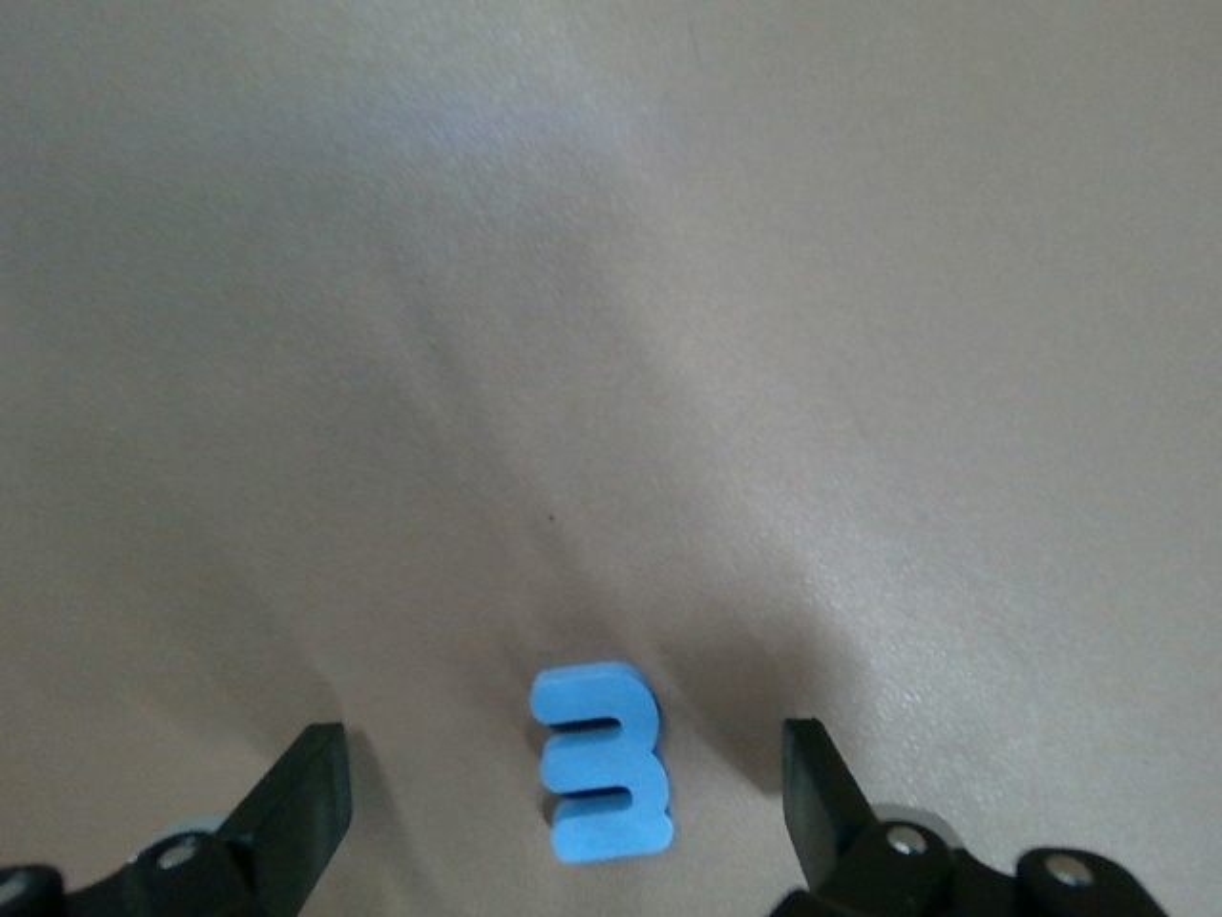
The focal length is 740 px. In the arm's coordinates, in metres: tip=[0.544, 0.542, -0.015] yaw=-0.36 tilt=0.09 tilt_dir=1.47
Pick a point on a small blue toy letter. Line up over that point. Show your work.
Small blue toy letter: pixel (600, 763)
Going straight down, the gripper lands at: (566, 730)
Offset right in the image ≈ 0.008 m
Offset up in the image ≈ 0.002 m
Image right, in the arm's axes = (cos(yaw), sin(yaw)) = (cos(-0.36), sin(-0.36)) = (0.936, -0.352)
Image up, in the arm's axes = (-sin(yaw), cos(yaw)) = (0.352, 0.936)
Move = offset right × image right + offset up × image up = 0.008 × (0.936, -0.352) + 0.002 × (0.352, 0.936) = (0.008, -0.001) m
New position = tip + move = (0.544, 0.542) + (0.008, -0.001) = (0.552, 0.541) m
Length of the move = √(0.008² + (-0.001)²) = 0.008 m
Lined up before the move (within 0.02 m)? 0.008 < 0.02, so yes
